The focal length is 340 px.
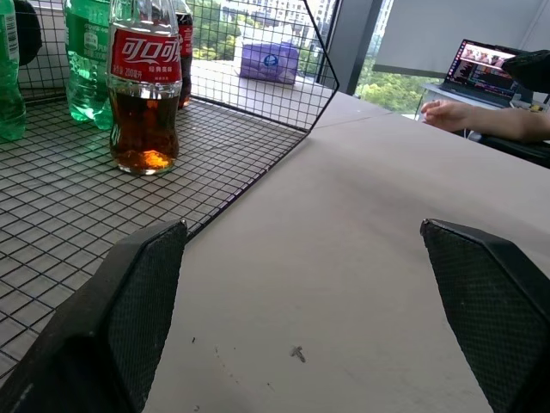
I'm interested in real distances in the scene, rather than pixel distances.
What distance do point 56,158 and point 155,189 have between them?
8.7cm

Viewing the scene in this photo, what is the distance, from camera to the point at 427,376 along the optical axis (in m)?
0.162

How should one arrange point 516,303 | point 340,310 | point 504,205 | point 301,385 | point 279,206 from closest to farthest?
point 516,303 → point 301,385 → point 340,310 → point 279,206 → point 504,205

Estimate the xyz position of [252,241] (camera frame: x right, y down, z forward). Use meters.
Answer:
(-0.015, 0.022, 0.228)

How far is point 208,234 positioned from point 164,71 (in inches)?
4.79

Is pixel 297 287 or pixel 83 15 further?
pixel 83 15

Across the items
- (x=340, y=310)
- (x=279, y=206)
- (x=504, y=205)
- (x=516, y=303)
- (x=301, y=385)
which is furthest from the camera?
(x=504, y=205)

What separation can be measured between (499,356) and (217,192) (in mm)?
229

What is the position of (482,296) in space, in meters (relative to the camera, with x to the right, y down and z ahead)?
(0.045, 0.019, 0.074)

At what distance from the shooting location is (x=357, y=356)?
165 mm

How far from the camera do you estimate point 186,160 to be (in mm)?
313

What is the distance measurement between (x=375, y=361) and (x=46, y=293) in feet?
0.520

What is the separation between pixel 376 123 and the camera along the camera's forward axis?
583mm

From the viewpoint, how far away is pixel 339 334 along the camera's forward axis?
175mm

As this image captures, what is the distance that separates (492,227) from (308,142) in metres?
0.220

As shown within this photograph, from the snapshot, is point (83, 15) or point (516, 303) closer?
point (516, 303)

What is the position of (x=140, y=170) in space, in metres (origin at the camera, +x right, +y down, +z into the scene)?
(-0.106, -0.029, 0.270)

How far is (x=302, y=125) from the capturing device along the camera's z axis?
47.5cm

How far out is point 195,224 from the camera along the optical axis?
0.229 m

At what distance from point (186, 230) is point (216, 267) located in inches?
4.13

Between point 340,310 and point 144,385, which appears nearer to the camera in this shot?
point 144,385

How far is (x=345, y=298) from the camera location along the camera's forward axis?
19.9 cm

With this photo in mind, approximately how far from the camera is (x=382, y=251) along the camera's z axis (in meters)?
0.247
